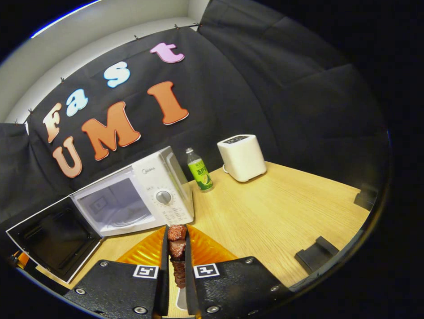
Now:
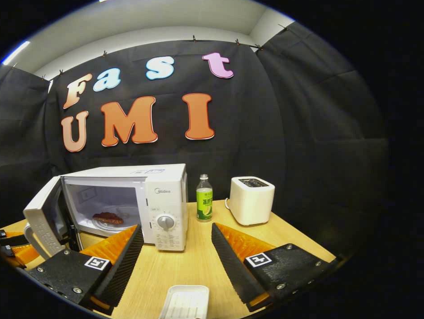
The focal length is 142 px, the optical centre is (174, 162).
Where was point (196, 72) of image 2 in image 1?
[150, 66]
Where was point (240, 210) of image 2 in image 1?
[233, 169]
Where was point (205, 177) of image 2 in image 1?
[190, 150]
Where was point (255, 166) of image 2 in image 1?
[238, 127]
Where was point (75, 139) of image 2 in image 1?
[71, 165]
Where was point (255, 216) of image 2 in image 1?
[250, 169]
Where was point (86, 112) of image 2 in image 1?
[70, 138]
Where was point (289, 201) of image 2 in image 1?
[289, 149]
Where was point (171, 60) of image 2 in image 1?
[124, 64]
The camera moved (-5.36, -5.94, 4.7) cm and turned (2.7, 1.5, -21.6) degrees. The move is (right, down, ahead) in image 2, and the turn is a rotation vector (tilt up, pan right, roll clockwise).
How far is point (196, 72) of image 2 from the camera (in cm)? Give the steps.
Match in image 1: (150, 66)
Lens distortion: too large to triangulate
Estimated depth ~ 68.9 cm
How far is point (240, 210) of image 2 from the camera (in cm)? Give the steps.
Match in image 1: (233, 169)
Lens distortion: too large to triangulate
Estimated depth ~ 42.2 cm
